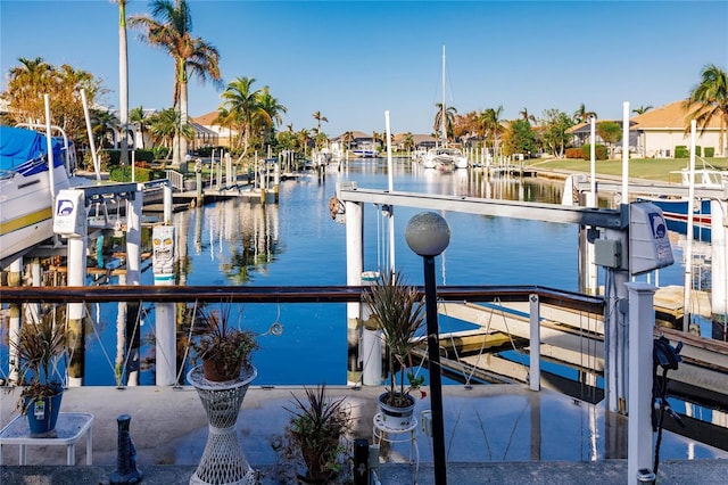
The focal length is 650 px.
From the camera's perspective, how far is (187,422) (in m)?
4.69

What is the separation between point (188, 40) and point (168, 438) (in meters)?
46.2

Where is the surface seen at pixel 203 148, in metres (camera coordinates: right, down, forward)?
(-17.47, -10.19, 70.06)

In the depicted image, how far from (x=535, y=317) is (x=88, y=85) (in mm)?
39206

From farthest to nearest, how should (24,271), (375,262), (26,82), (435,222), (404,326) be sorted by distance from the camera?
(26,82)
(375,262)
(24,271)
(404,326)
(435,222)

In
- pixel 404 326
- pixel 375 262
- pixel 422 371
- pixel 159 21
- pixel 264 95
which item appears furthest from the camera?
pixel 264 95

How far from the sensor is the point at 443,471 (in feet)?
10.7

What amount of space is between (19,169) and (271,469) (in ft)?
35.9

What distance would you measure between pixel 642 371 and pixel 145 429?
130 inches

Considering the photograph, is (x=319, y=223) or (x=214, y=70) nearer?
(x=319, y=223)

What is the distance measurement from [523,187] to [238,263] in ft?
122

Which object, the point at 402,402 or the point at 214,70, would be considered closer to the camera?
the point at 402,402

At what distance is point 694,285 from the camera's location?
16.6 metres

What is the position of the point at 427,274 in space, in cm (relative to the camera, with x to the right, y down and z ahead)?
(32, 16, 327)

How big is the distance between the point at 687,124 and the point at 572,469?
194 feet

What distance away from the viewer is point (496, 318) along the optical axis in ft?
38.2

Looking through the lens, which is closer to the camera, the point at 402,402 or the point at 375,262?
the point at 402,402

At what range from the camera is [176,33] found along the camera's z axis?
46031 mm

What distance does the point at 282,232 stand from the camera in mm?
31578

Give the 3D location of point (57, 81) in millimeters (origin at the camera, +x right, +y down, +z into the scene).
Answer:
(-17161, -9010, 36125)

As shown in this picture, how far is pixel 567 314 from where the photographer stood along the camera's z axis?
11.4 metres

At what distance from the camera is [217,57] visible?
47.8 meters

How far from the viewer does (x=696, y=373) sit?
29.0 ft
